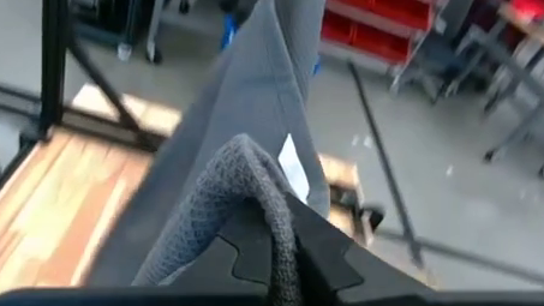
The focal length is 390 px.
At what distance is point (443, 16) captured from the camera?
3.703 meters

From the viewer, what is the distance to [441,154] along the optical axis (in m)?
3.211

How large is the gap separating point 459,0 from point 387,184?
2.062 metres

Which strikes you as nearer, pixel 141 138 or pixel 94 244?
pixel 94 244

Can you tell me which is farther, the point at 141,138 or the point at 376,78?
the point at 376,78

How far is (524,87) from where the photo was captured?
3.410 m

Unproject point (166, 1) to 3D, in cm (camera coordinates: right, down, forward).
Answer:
(-75.9, -108.4, 268.2)

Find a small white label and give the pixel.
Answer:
(293, 174)

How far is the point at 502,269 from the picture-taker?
242.8cm

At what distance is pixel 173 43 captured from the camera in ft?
9.923

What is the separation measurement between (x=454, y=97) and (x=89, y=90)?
4.026 metres

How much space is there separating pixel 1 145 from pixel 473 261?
2.629 metres

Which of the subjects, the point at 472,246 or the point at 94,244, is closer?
the point at 94,244

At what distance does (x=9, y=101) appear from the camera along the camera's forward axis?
81.4 centimetres

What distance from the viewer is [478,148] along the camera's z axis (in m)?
3.515

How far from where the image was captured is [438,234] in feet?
8.085

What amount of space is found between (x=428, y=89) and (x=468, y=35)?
2.036 ft

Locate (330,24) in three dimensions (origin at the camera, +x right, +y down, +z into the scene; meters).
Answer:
(0.551, -1.225, 3.720)

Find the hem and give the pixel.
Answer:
[252,178]
